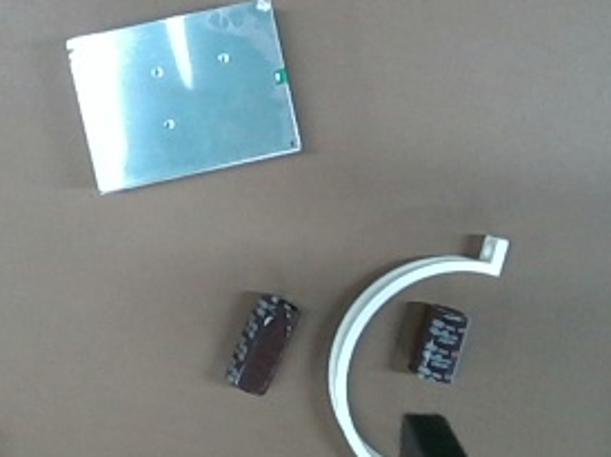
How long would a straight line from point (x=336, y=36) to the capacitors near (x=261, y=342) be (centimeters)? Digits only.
20.9
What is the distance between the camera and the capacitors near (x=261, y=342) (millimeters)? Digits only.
572
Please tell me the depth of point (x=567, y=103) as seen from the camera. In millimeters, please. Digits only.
612
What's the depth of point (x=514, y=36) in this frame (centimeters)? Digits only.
59.9
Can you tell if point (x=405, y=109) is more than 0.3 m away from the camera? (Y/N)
Y
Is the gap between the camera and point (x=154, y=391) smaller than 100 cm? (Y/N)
Y
